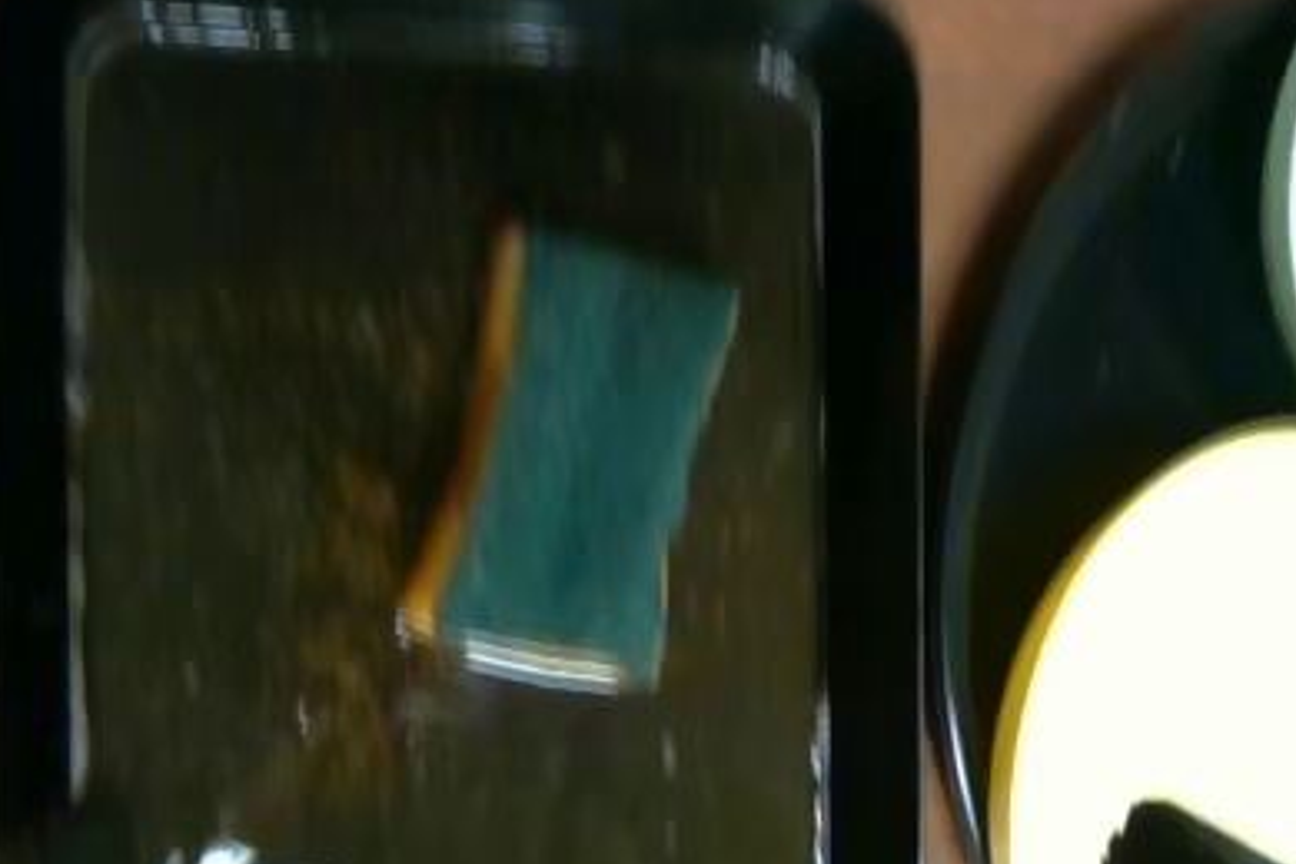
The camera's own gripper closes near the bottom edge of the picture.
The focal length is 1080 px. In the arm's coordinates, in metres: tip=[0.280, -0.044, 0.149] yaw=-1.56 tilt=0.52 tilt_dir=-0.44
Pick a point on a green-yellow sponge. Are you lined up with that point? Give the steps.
Green-yellow sponge: at (593, 463)
Spot straight below the gripper: (468, 630)
Gap right in the image ≈ 0.025 m
Gap up in the image ≈ 0.035 m
Image right, in the arm's axes = (cos(yaw), sin(yaw)) = (cos(-1.56), sin(-1.56)) = (0.011, -1.000)
Image up, in the arm's axes = (-sin(yaw), cos(yaw)) = (1.000, 0.011)
Move = gap right * image right + gap up * image up = 0.025 * (0.011, -1.000) + 0.035 * (1.000, 0.011) = (0.035, -0.025) m
Target = tip + move = (0.280, -0.044) + (0.035, -0.025) = (0.315, -0.069) m
Length of the move = sqrt(0.035^2 + (-0.025)^2) = 0.043 m
Lined up (within 0.02 m)? 0.043 >= 0.02, so no
